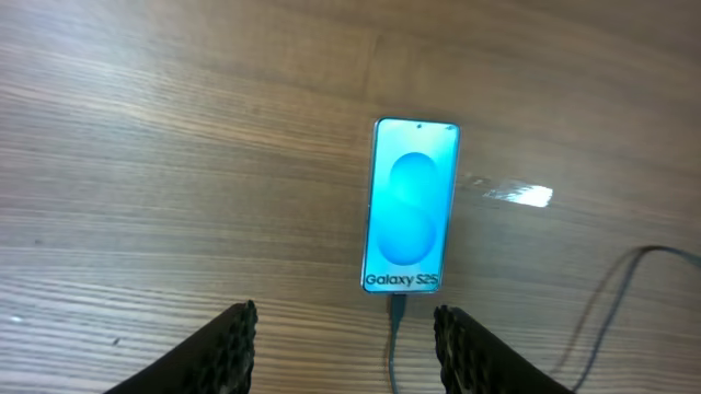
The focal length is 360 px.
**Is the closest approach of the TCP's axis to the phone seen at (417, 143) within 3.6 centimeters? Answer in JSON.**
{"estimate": false}

